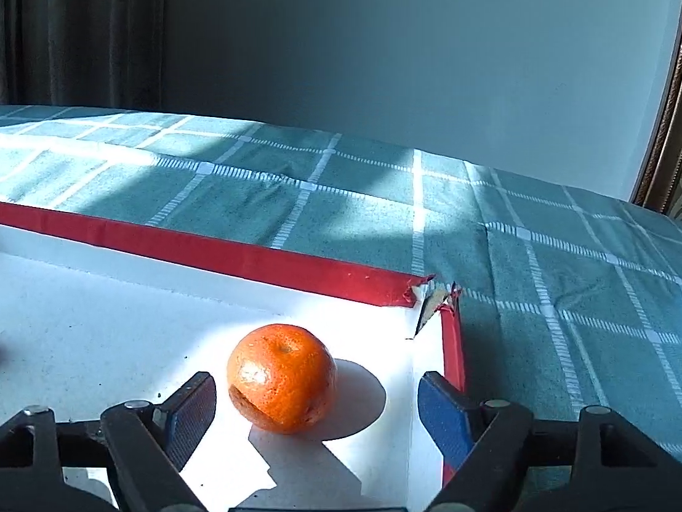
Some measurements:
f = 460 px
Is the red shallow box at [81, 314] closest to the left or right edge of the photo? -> left
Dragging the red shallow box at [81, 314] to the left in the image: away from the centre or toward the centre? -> away from the centre
